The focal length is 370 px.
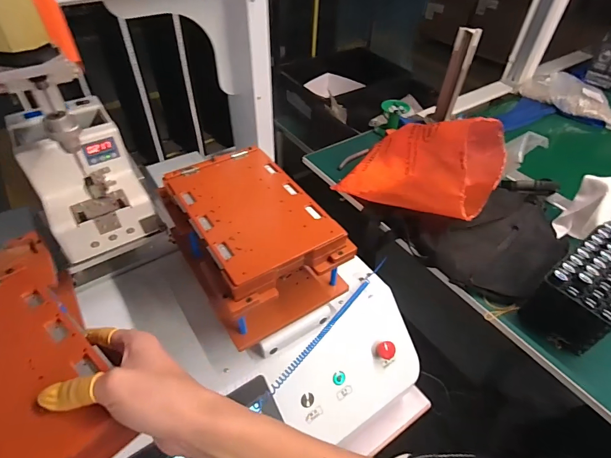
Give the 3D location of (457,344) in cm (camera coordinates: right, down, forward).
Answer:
(46.4, 35.3, 114.1)

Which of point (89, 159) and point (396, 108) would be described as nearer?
point (89, 159)

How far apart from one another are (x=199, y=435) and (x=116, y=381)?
2.78 inches

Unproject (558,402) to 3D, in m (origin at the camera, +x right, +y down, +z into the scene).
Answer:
(0.583, 0.400, 0.860)

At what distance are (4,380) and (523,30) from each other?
4.690ft

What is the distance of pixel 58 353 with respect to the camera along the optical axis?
0.316m

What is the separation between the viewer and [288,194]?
1.787 feet

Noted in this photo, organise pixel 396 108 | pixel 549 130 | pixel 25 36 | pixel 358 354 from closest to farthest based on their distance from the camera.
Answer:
pixel 25 36 → pixel 358 354 → pixel 396 108 → pixel 549 130

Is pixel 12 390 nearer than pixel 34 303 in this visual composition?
Yes

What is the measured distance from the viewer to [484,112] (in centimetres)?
115.7

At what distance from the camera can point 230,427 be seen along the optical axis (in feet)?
0.904

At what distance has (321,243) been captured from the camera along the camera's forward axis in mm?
483

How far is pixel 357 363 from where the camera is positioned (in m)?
0.608

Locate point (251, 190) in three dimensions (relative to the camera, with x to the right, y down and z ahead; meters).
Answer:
(-0.081, -0.057, 0.555)

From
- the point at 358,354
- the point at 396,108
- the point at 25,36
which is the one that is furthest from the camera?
the point at 396,108

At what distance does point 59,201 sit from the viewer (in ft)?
1.694

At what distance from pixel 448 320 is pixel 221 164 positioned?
902mm

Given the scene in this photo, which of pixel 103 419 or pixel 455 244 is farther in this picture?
pixel 455 244

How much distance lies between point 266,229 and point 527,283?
0.443 meters

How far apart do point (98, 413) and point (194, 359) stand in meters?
0.278

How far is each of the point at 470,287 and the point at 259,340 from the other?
35.0cm

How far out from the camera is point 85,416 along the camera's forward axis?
0.882 ft

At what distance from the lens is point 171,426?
0.266 meters
